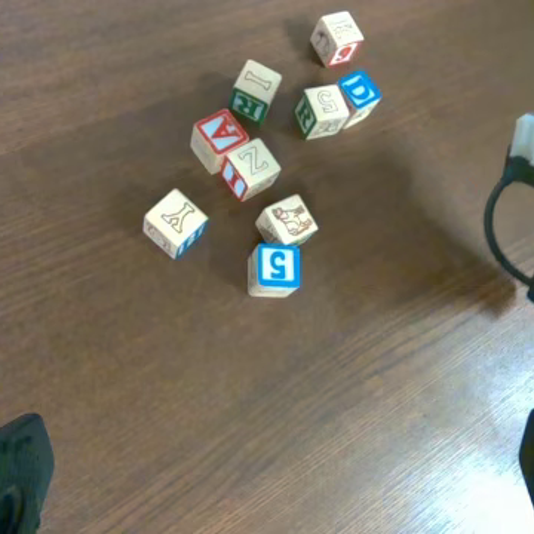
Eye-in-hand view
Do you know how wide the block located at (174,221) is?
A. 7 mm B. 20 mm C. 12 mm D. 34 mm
D.

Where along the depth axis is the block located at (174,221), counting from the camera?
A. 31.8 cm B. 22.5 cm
A.

